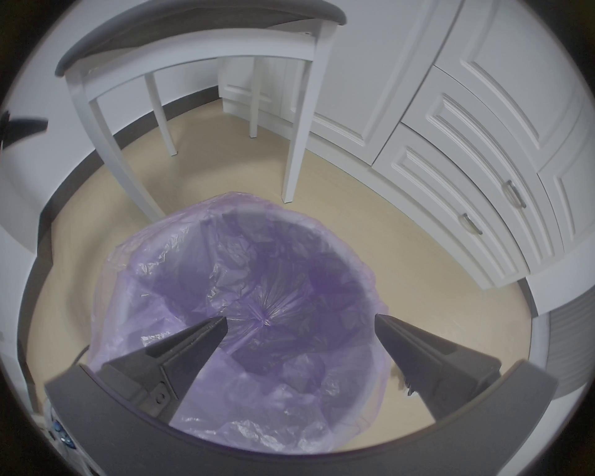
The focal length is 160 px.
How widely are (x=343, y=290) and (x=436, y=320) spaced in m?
0.496

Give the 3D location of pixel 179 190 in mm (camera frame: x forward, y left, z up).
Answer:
(418, 364, 151)

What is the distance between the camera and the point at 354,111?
388 millimetres

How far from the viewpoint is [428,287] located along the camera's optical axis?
1.378ft

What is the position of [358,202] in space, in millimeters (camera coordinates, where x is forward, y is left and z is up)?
(519, -207, 124)

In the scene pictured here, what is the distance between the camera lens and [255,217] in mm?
149

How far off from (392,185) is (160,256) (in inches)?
24.63

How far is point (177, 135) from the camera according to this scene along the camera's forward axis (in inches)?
21.18

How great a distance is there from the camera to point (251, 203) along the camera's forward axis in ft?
0.489

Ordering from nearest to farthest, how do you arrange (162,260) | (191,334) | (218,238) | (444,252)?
(191,334) < (162,260) < (218,238) < (444,252)

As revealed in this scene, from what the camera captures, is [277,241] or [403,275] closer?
[277,241]

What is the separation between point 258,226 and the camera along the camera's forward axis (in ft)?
0.512

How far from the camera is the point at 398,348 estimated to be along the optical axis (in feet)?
0.208

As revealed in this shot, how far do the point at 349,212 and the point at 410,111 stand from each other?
0.342 meters

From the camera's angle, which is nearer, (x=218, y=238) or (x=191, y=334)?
(x=191, y=334)

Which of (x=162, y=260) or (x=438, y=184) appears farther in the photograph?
(x=438, y=184)

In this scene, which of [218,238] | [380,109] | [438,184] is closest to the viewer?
[218,238]

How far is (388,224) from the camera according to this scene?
0.502 m

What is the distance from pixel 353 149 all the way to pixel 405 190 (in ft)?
0.740

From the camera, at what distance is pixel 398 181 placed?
46.3cm

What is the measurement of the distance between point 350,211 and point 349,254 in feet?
1.265

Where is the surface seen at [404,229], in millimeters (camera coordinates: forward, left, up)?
(507, -382, 34)

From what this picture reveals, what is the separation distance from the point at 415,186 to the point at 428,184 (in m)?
0.046
